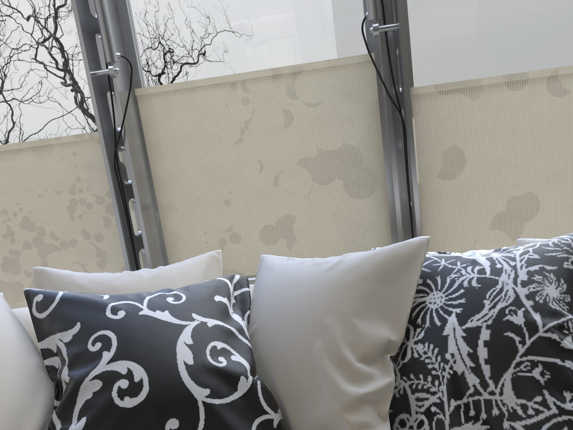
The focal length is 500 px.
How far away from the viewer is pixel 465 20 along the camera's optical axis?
2501mm

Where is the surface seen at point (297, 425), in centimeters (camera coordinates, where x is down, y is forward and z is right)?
(48, 114, 3)

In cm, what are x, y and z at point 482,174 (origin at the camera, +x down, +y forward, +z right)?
(-21, 259, 102)

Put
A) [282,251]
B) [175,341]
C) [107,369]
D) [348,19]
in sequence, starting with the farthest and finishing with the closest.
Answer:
[282,251], [348,19], [175,341], [107,369]

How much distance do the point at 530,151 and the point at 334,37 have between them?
3.82 feet

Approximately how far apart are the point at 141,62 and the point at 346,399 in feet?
7.51

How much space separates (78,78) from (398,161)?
185cm

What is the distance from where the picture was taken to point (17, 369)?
40.4 inches

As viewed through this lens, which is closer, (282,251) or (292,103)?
(292,103)

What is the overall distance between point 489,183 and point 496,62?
0.62m

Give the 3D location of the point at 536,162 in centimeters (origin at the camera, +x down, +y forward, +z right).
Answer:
(-27, 254, 128)

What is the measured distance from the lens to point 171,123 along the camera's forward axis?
2729 mm

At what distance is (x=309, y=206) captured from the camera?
2737mm

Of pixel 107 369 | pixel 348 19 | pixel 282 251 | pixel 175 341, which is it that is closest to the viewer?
pixel 107 369

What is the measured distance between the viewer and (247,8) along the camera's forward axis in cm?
262

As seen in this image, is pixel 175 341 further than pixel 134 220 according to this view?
No

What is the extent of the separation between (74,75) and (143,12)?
538 mm

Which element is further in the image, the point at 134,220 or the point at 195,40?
the point at 134,220

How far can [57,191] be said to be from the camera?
2.90 m

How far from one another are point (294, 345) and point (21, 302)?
101 inches

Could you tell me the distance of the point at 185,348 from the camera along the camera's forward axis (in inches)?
43.2

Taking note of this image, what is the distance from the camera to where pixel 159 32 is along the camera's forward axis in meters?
2.70

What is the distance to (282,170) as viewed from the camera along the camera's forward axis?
2.71 m
